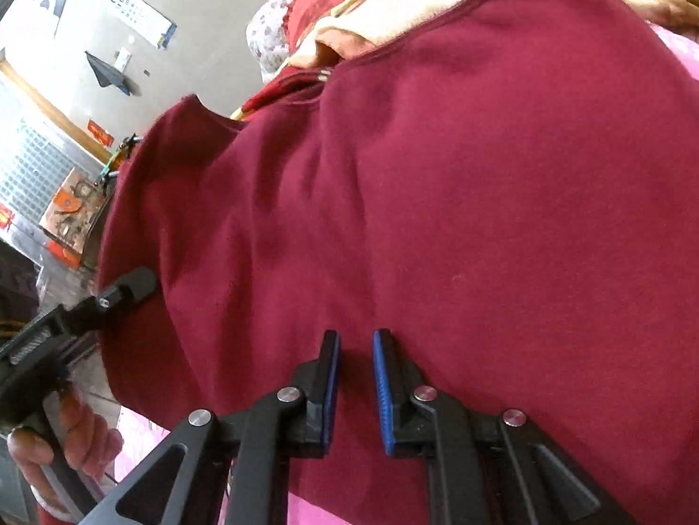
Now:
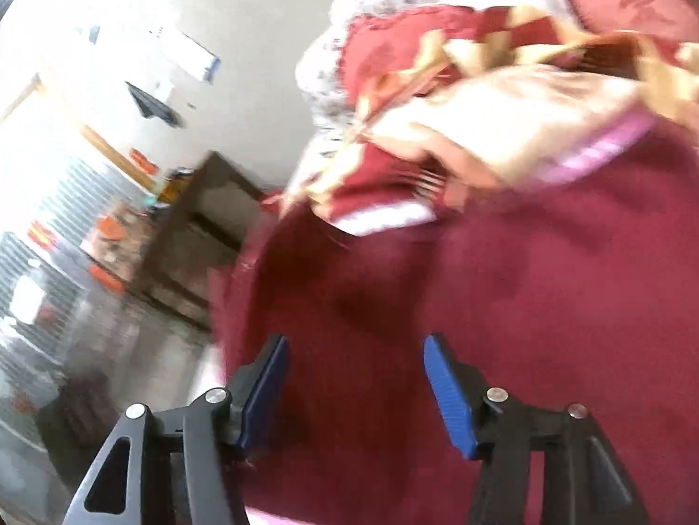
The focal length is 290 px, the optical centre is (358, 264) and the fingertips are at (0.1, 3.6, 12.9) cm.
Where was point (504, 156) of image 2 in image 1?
[384, 32]
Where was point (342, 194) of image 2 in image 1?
[253, 106]
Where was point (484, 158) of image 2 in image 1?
[367, 37]
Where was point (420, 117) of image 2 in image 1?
[322, 24]
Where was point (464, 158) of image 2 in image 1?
[351, 40]
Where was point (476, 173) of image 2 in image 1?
[357, 49]
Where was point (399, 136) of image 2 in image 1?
[309, 51]
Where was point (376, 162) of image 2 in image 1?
[285, 74]
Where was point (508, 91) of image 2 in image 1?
out of view
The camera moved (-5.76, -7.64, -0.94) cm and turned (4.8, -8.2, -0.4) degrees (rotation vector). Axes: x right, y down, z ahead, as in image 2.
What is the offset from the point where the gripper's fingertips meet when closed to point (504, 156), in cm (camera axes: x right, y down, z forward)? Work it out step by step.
Same point in image 1: (384, 32)
Lens distortion: too large to triangulate
Depth by eye ≈ 17.4 cm
Right of the camera ≈ 10.2 cm
Down from the camera ≈ -7.5 cm
From the fingertips = (right, down, depth) - fingertips = (10.2, -7.5, 17.4) - (0.1, 3.6, 12.9) = (10.1, -11.1, 4.5) cm
Between the fingers? no
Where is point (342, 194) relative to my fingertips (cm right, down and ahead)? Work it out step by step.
Same point in image 1: (253, 106)
Lens distortion: too large to triangulate
Depth by eye ≈ 31.8 cm
Right of the camera ≈ -1.8 cm
Down from the camera ≈ -7.9 cm
From the fingertips = (right, down, depth) - fingertips = (-1.8, -7.9, 31.8) - (0.1, 3.6, 12.9) = (-1.9, -11.5, 18.9) cm
Between the fingers? no
